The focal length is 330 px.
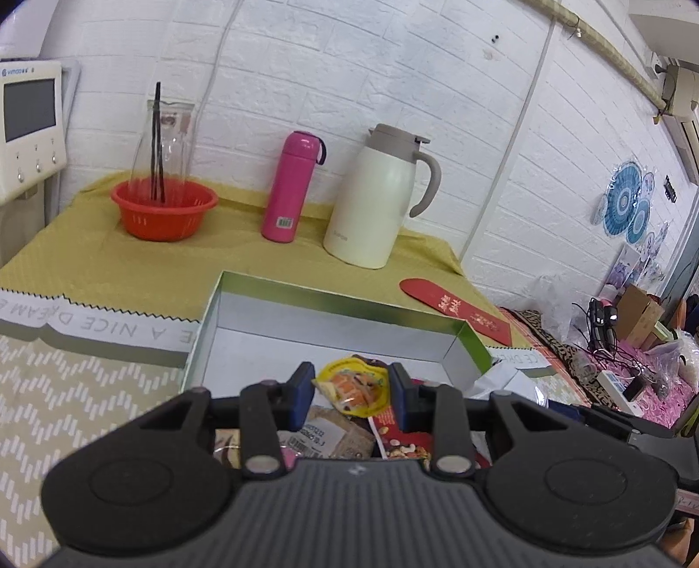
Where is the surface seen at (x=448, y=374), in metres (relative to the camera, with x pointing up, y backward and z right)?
(-0.102, -0.378, 0.106)

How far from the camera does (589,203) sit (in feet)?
2.827

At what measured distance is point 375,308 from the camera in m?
0.337

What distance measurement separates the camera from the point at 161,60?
1.270 feet

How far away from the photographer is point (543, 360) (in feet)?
1.658

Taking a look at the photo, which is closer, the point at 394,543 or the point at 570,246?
the point at 394,543

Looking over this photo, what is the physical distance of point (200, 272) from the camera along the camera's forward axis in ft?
1.278

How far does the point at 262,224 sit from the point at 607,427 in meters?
0.576

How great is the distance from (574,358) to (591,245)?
486mm

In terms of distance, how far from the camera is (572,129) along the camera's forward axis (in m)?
0.695

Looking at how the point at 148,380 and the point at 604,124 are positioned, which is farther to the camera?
the point at 604,124

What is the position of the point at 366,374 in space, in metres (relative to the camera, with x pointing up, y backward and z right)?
(-0.039, -0.151, 0.003)

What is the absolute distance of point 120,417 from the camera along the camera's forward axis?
183mm

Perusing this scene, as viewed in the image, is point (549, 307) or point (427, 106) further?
point (549, 307)

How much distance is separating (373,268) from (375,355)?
0.897ft

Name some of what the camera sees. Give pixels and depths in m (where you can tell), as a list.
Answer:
- pink flask [290,187]: 0.529 m
- glass carafe [169,157]
- small yellow snack packet [355,386]: 0.145 m
- red envelope [454,308]: 0.570 m
- cream thermos jug [375,196]: 0.546 m
- green box [349,301]: 0.327 m

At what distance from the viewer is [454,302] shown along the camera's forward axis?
1.937ft

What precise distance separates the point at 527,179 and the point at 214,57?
0.777 m
